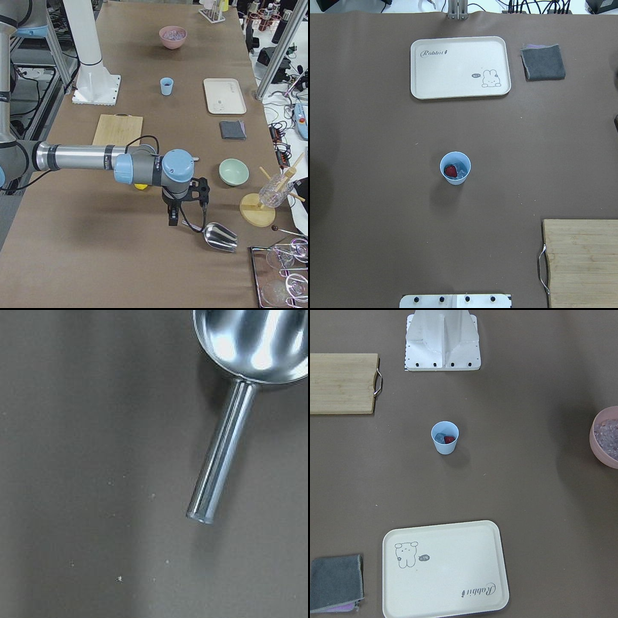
Measured point to point, the surface at 120,526 and the surface at 0,577 are 9.8 centimeters apart.
The camera sees the surface at 260,614 at a depth of 34.0 centimeters.
The estimated distance from the surface at 249,417 to the surface at 260,614 is 14.4 centimeters.
In this image, the depth of the surface at 120,526 is roughly 35.2 centimeters.
The camera depth at the surface at 2,328 is 36.3 centimeters.
